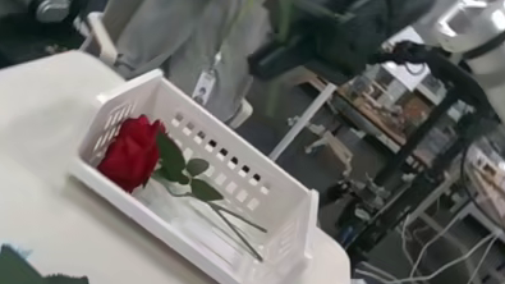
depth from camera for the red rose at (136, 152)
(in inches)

28.1 inches

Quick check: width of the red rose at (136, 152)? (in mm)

71 millimetres

